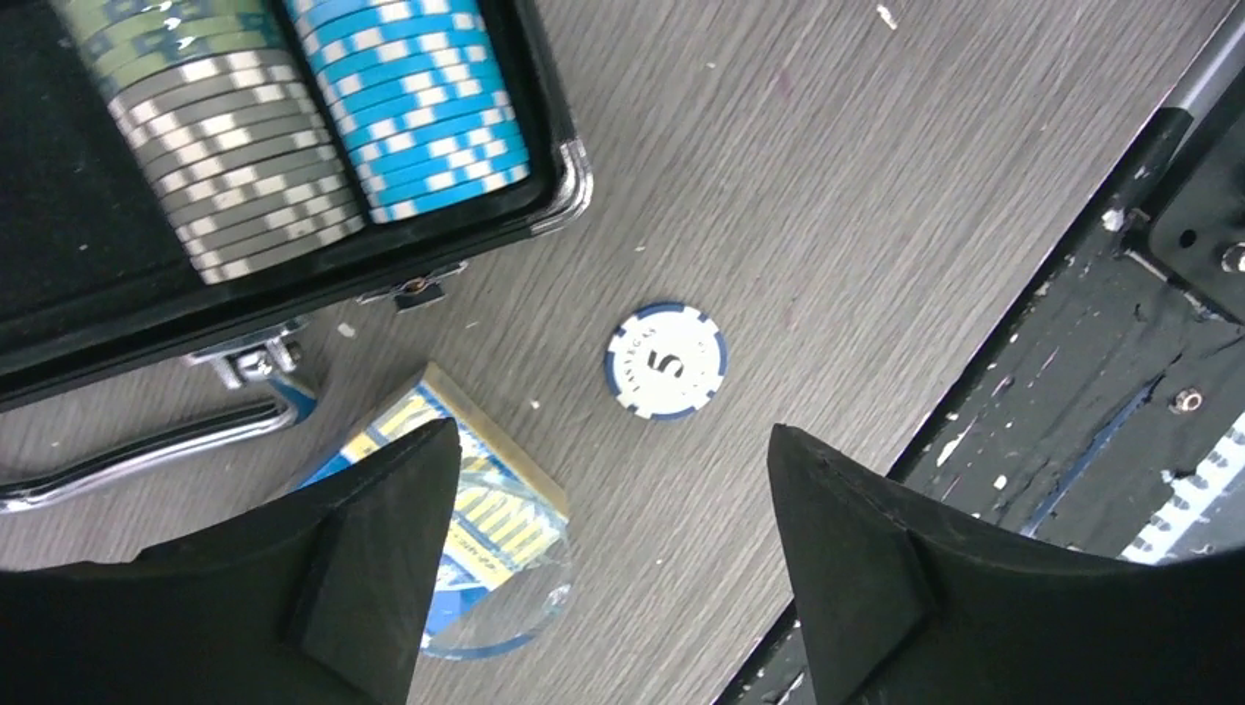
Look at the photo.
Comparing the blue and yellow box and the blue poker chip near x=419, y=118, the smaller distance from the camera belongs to the blue poker chip.
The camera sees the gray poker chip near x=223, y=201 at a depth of 13.5 centimeters.
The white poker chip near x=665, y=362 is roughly 3.9 centimeters across.
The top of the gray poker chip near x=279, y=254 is 4.9 centimeters above the table.
